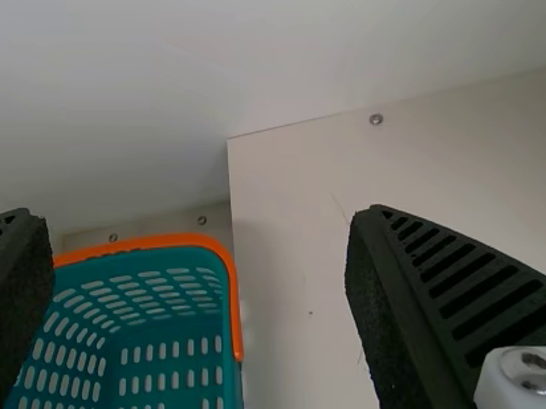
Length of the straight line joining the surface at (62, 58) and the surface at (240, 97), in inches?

~7.4 inches

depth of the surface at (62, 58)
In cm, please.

Roughly 49.1 centimetres.

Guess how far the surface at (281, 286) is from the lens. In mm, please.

Its depth is about 527 millimetres.

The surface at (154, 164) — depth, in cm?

Around 65.7 centimetres.

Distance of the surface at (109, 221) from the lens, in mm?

The depth is 771 millimetres.

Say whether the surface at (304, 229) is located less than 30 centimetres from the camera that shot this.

No

